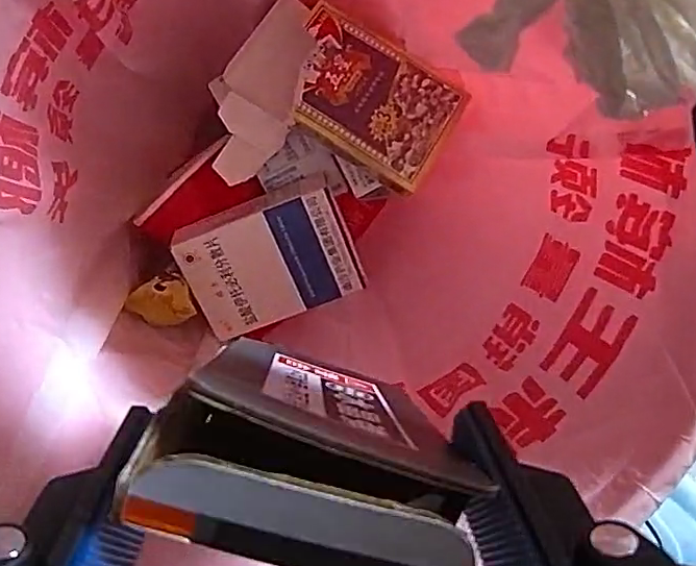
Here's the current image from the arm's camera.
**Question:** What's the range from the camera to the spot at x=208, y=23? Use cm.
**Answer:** 28.3 cm.

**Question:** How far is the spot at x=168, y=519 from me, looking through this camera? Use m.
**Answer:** 0.075 m.

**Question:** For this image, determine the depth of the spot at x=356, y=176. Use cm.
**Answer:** 31.6 cm.

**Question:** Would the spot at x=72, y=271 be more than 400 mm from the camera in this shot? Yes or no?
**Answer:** No.

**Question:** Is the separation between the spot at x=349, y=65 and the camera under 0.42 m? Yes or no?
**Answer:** Yes.

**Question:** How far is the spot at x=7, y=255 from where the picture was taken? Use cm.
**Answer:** 18.6 cm.

